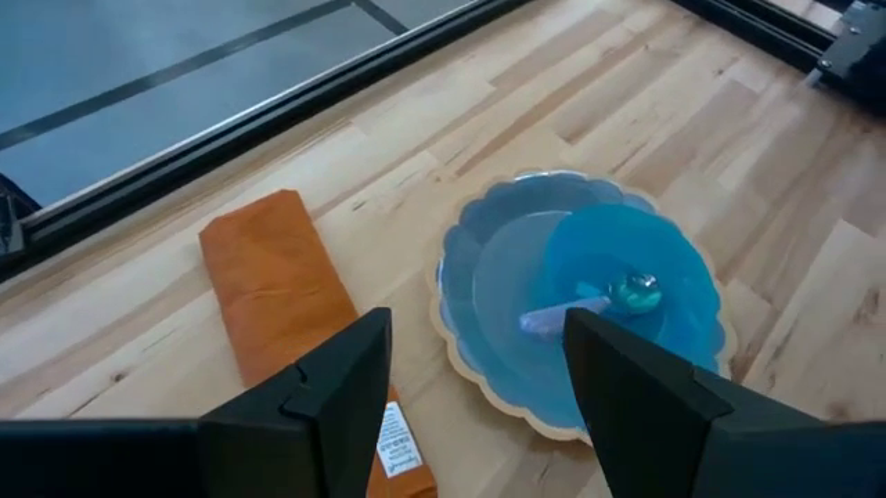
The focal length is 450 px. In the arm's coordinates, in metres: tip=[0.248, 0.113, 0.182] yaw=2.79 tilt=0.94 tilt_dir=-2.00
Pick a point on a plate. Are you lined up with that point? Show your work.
Plate: at (464, 361)
Where the gripper would land if lowered straight down: (431, 462)
Offset right in the image ~ 0.020 m
Offset up in the image ~ 0.059 m
Image right, in the arm's axes = (cos(yaw), sin(yaw)) = (cos(2.79), sin(2.79)) = (-0.939, 0.344)
Image up, in the arm's axes = (-sin(yaw), cos(yaw)) = (-0.344, -0.939)
Move = offset right * image right + offset up * image up = 0.020 * (-0.939, 0.344) + 0.059 * (-0.344, -0.939) = (-0.039, -0.049) m
Goal = tip + move = (0.248, 0.113) + (-0.039, -0.049) = (0.209, 0.064) m
Distance to move = sqrt((-0.039)**2 + (-0.049)**2) = 0.063 m
Lined up (within 0.02 m)? 0.063 >= 0.02, so no
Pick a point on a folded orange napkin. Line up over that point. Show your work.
Folded orange napkin: at (270, 282)
Where the gripper would land if lowered straight down: (431, 462)
Offset right in the image ~ -0.111 m
Offset up in the image ~ 0.105 m
Image right, in the arm's axes = (cos(yaw), sin(yaw)) = (cos(2.79), sin(2.79)) = (-0.939, 0.344)
Image up, in the arm's axes = (-sin(yaw), cos(yaw)) = (-0.344, -0.939)
Move = offset right * image right + offset up * image up = -0.111 * (-0.939, 0.344) + 0.105 * (-0.344, -0.939) = (0.068, -0.137) m
Goal = tip + move = (0.248, 0.113) + (0.068, -0.137) = (0.316, -0.024) m
Distance to move = sqrt(0.068**2 + (-0.137)**2) = 0.153 m
Lined up before moving (within 0.02 m)? 0.153 >= 0.02, so no
